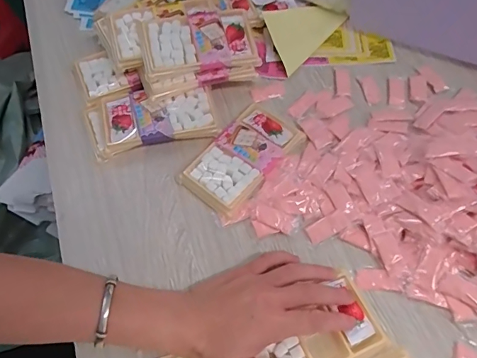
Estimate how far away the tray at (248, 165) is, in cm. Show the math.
Edges: (277, 117), (200, 200)
True size ≈ 12.5 cm
Size in pixels = √((277 − 200)² + (200 − 117)²) = 113 px
Focal length ≈ 430 px
Distance from the camera = focal length × true size ÷ size in pixels = 430 × 12.5 ÷ 113 = 47.6 cm
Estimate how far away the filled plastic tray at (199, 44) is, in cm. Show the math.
Edges: (141, 48), (251, 36)
True size ≈ 13.2 cm
Size in pixels = √((251 − 141)² + (48 − 36)²) = 111 px
Distance from the camera = focal length × true size ÷ size in pixels = 430 × 13.2 ÷ 111 = 51.1 cm
